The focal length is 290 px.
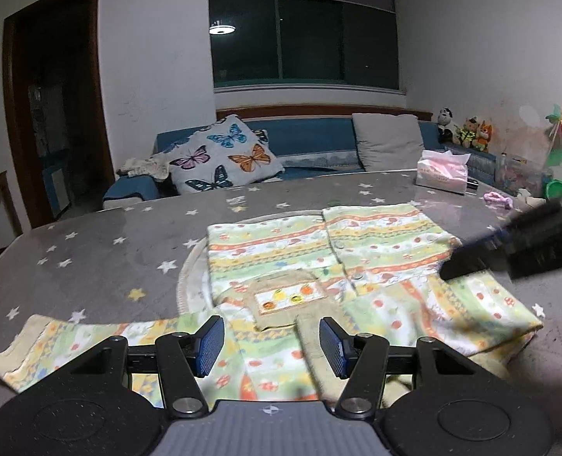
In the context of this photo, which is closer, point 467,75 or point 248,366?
point 248,366

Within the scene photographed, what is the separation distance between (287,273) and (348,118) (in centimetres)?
193.8

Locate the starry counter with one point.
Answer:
(95, 252)

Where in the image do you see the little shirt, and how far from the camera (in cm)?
(309, 275), 30.7 cm

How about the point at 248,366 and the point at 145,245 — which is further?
the point at 145,245

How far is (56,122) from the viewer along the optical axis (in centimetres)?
276.1

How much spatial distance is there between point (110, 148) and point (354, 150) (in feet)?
5.748

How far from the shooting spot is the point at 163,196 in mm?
1443

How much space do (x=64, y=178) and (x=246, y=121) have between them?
2353 mm

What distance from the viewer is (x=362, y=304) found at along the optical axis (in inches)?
9.28

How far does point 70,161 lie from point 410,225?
3734 millimetres

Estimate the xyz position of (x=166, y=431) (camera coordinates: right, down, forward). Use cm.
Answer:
(-2.4, 4.3, 4.6)

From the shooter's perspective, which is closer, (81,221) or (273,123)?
(81,221)

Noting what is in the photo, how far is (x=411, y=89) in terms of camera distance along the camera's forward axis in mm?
2640

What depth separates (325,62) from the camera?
254.9 cm

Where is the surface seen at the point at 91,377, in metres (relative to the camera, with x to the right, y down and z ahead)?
(-0.051, 0.039, 0.058)

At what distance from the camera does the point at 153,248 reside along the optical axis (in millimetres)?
386

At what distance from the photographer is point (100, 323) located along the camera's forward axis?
9.60 inches

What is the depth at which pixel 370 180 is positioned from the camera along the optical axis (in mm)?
635
